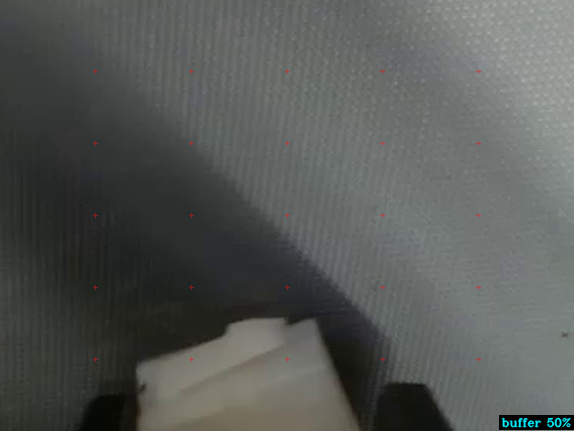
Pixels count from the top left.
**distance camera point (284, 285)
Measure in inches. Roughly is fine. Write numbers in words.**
five inches

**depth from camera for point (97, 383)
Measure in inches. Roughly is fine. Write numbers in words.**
five inches

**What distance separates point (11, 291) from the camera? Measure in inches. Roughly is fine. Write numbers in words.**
five inches

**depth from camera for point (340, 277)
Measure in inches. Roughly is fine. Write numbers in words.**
five inches

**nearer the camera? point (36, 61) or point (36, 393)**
point (36, 61)

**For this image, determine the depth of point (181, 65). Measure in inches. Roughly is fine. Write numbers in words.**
four inches

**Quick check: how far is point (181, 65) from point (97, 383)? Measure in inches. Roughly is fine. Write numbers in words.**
two inches

